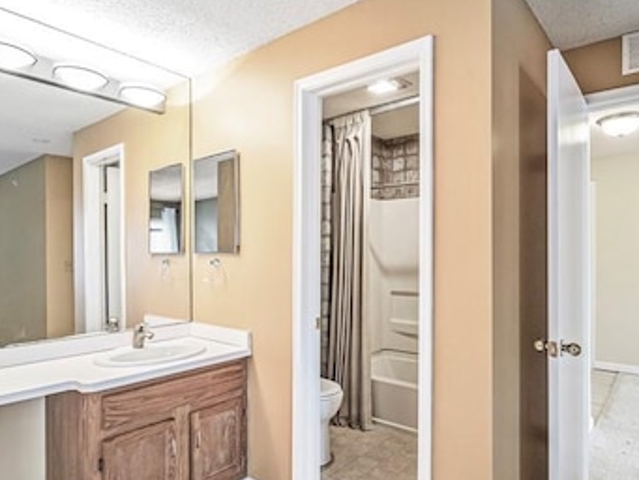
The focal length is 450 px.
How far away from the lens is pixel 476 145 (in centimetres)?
157

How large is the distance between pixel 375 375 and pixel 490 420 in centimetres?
207

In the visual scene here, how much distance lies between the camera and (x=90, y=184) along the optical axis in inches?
100

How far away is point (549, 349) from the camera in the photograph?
5.23 feet

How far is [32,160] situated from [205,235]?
900 millimetres

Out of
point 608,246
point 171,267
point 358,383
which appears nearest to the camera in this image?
point 171,267

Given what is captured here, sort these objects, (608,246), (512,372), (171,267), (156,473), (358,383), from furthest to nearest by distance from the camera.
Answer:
(608,246)
(358,383)
(171,267)
(156,473)
(512,372)

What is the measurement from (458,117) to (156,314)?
2.05 meters

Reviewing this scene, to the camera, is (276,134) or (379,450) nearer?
(276,134)

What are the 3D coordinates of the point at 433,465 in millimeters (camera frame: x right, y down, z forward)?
(445, 867, 1650)

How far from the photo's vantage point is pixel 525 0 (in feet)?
6.22

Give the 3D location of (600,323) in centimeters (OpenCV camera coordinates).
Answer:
(327, 97, 490)

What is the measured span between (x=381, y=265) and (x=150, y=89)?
2.36 metres

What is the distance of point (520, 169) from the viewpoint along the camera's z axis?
5.89 ft

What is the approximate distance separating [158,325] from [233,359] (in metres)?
0.63

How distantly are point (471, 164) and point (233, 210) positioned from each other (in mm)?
1384

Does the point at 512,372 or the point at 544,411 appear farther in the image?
the point at 544,411

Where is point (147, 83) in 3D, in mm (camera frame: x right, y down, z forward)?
(-1005, -921, 2774)

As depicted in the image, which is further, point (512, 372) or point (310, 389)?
point (310, 389)

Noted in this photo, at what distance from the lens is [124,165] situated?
8.88 feet

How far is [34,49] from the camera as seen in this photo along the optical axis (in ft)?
7.68

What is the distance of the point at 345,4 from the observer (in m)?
2.00

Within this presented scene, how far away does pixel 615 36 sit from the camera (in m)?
2.18
